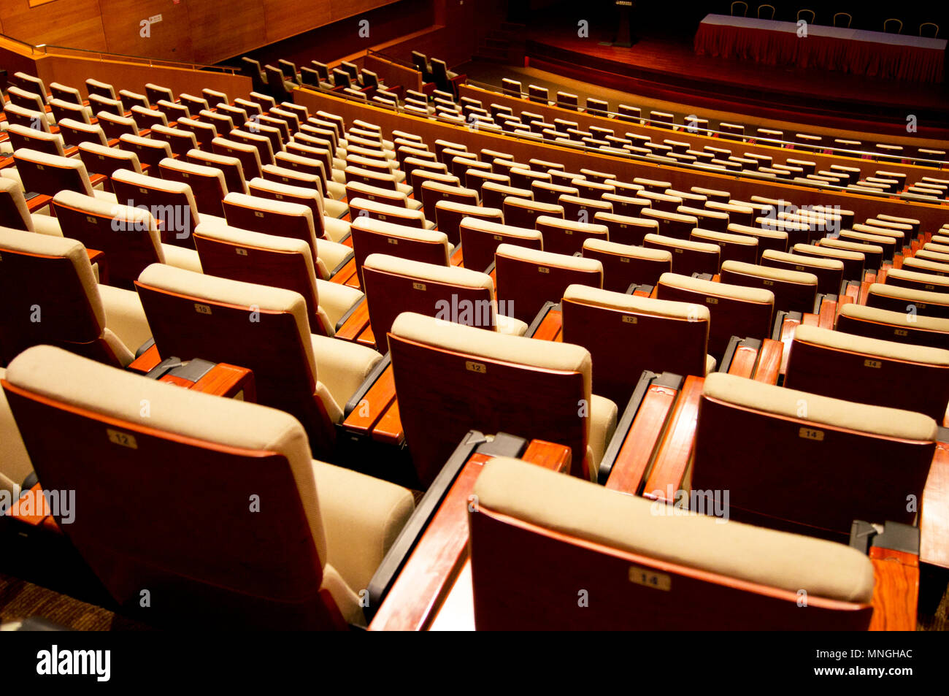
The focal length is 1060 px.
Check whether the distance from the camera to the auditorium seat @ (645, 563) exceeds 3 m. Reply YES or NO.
NO
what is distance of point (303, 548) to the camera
1.45 m
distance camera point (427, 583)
1.54 m
